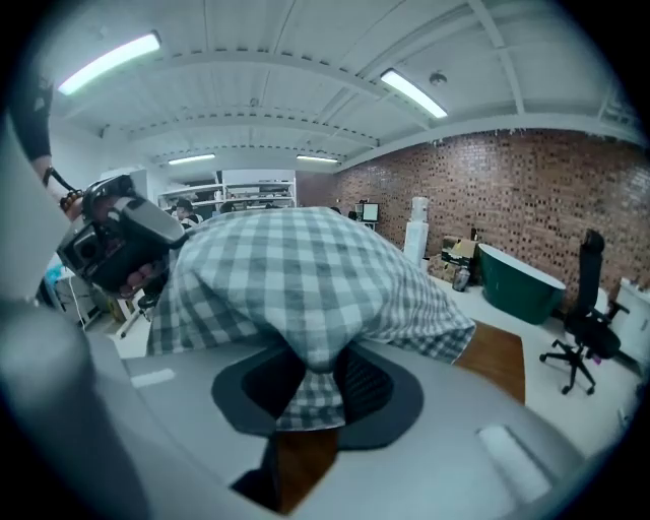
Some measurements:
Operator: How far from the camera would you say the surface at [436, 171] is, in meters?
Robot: 2.237 m.
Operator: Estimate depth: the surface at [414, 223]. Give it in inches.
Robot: 96.0 in.
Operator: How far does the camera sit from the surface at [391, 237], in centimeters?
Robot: 339.9 cm.
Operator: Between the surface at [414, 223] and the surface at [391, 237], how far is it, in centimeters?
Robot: 96.9 cm.
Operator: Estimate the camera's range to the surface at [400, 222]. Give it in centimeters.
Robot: 313.6 cm.
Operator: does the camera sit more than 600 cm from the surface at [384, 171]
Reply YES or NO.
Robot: NO.
